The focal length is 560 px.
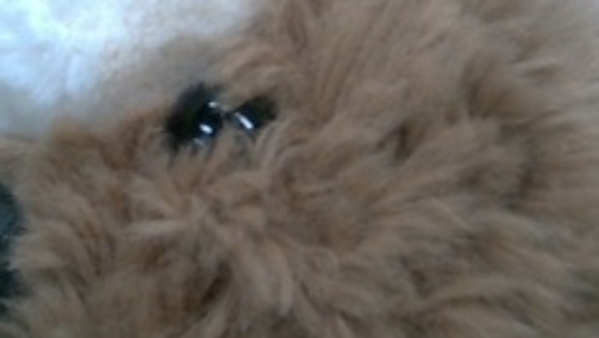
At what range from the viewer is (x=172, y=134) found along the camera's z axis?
2.83 inches

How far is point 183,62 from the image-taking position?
73mm

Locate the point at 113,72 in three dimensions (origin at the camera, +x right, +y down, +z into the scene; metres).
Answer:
(-0.025, -0.013, 0.071)

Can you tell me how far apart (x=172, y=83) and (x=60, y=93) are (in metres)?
0.01

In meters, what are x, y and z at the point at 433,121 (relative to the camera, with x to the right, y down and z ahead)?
(0.016, -0.006, 0.070)

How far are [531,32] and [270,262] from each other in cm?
4.5

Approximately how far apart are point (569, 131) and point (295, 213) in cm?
3.5

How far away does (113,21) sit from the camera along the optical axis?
0.07 metres

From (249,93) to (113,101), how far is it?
0.02 meters

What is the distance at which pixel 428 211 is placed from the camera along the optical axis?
0.07m

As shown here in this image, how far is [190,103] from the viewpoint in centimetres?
7.3

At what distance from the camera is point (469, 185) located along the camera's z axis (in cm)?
6.9

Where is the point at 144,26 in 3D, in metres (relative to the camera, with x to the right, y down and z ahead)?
(-0.021, -0.019, 0.071)

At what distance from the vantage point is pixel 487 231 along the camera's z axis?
0.07m

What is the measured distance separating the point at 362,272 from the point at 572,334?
25 millimetres

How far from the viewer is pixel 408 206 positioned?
0.220ft

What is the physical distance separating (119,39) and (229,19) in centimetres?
1.5

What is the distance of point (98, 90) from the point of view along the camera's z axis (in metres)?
0.07
